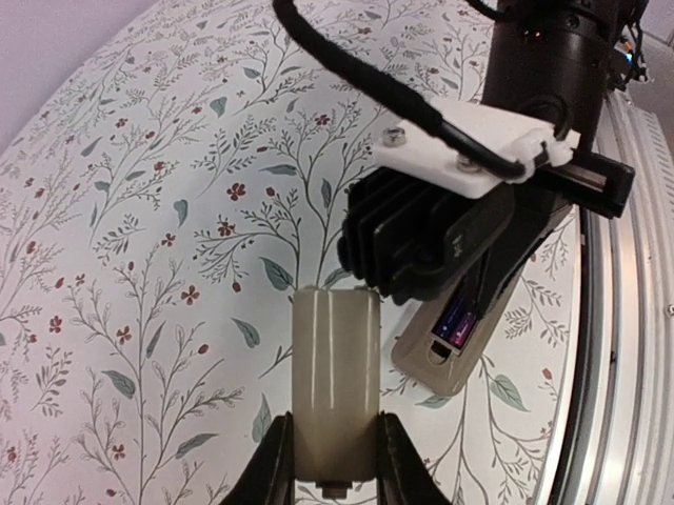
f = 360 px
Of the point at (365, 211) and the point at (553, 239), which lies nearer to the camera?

the point at (365, 211)

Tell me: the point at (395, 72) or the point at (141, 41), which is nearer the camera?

the point at (395, 72)

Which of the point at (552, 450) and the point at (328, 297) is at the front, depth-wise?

the point at (328, 297)

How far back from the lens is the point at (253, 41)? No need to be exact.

approx. 16 inches

